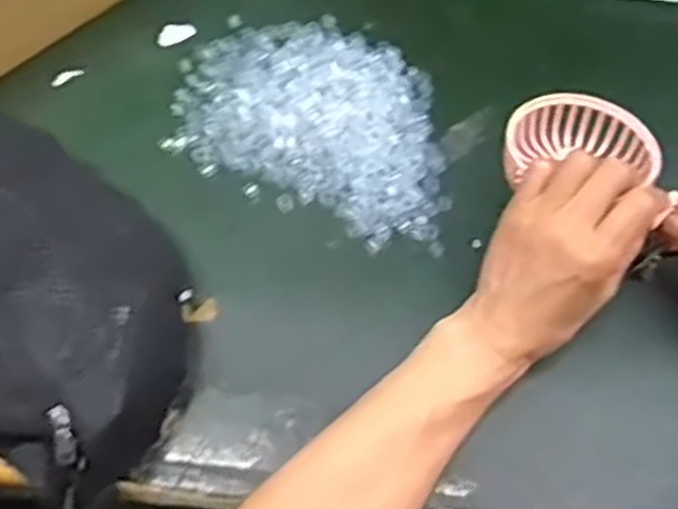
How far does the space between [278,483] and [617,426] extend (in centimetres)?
20.2

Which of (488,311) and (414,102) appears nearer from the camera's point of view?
(488,311)

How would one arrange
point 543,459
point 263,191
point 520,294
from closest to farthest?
point 520,294 → point 543,459 → point 263,191

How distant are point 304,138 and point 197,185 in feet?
0.247

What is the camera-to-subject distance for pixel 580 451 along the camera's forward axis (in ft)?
1.573

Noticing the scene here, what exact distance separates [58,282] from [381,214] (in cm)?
18.8

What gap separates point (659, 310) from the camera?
489 millimetres

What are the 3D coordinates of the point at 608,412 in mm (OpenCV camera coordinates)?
(161, 95, 482)

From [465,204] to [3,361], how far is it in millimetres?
278

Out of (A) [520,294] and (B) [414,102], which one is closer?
(A) [520,294]

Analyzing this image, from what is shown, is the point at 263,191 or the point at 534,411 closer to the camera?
the point at 534,411

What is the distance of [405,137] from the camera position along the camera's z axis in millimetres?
546

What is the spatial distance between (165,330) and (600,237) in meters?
0.247

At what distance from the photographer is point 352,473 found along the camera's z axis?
42.4 centimetres

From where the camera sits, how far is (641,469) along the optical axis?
1.542ft

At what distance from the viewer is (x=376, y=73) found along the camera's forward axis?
0.567m

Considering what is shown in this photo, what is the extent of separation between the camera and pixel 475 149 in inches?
21.82

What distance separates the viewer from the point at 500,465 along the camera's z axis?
478mm

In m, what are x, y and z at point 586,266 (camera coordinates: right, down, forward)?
(0.126, 0.007, 0.410)

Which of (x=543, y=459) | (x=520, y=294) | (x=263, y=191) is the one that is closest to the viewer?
(x=520, y=294)

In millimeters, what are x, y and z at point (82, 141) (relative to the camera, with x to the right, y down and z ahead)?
(-166, -75, 570)

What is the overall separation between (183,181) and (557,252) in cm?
25.7

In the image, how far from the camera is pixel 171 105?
22.88 inches
